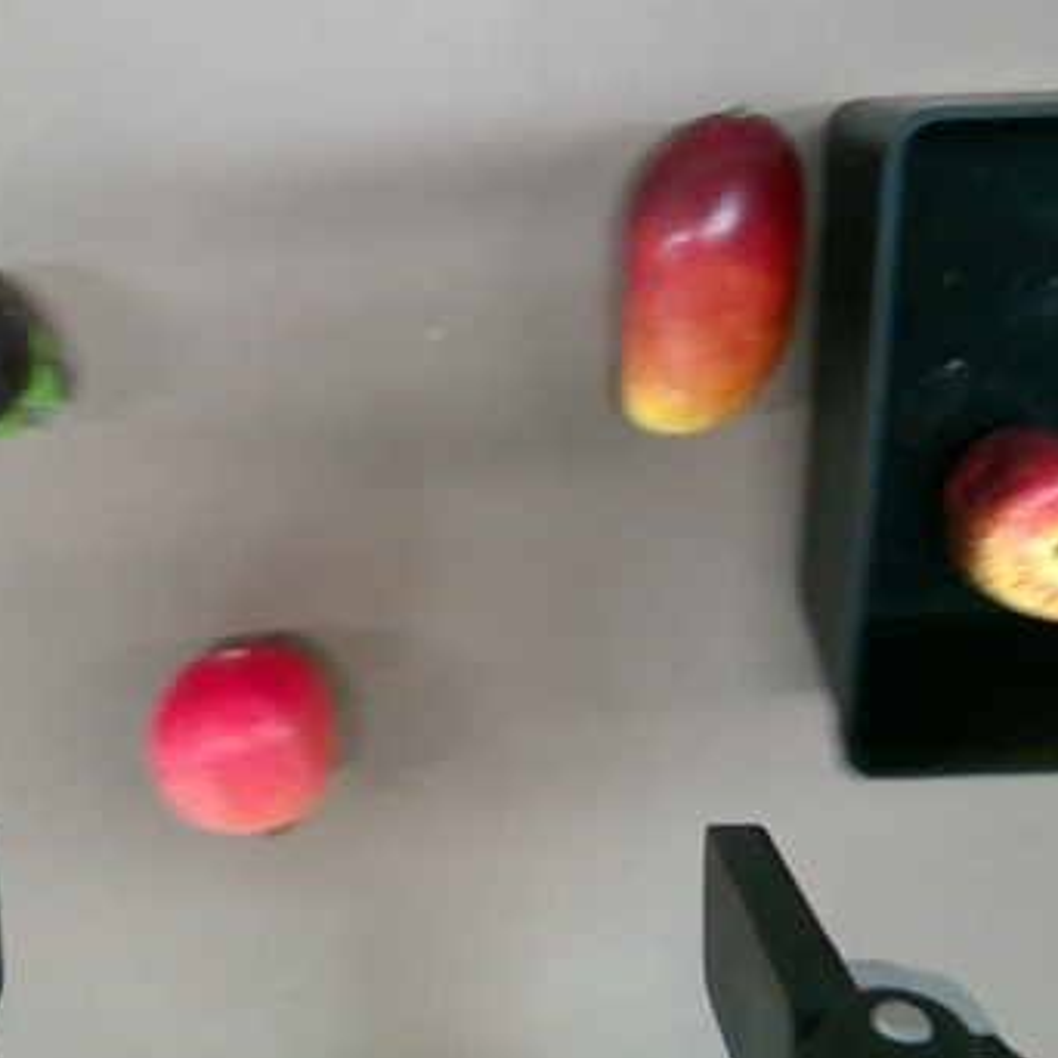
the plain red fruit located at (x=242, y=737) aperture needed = 76 mm
